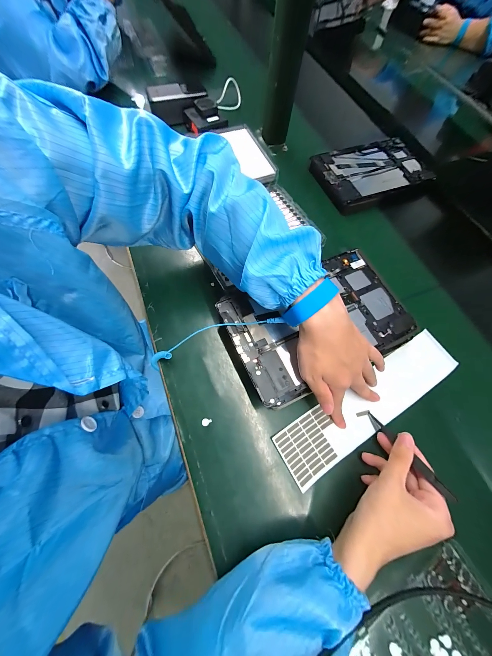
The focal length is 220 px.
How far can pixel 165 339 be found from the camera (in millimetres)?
334

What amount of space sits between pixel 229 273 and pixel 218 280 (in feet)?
0.361

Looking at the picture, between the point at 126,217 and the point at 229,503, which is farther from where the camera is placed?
the point at 229,503

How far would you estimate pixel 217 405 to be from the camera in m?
0.303

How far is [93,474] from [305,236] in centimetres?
32.5

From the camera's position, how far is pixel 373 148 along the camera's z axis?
20.25 inches

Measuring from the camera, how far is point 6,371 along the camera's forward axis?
0.486ft

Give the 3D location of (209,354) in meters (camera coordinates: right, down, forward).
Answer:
(-0.054, 0.040, 0.327)

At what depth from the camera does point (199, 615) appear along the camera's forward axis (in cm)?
20.7

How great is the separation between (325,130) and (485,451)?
2.491 ft

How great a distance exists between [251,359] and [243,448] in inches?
4.64

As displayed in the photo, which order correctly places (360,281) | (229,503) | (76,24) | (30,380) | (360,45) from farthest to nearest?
1. (360,45)
2. (76,24)
3. (360,281)
4. (229,503)
5. (30,380)

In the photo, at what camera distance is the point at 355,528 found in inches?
8.88

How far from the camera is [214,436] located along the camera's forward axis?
11.36 inches

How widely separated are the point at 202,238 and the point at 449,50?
4.465ft

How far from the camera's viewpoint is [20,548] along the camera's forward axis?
15.2 cm

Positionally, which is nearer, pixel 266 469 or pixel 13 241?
pixel 13 241

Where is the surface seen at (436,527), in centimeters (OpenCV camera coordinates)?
(18.4, 19.3, 21.5)

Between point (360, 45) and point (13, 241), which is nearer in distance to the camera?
point (13, 241)

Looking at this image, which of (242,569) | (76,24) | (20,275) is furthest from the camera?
(76,24)

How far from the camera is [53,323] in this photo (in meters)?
0.182

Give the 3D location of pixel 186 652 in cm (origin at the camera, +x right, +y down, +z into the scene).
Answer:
(-5.1, 27.8, 19.1)

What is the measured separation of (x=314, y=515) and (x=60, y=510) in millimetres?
256
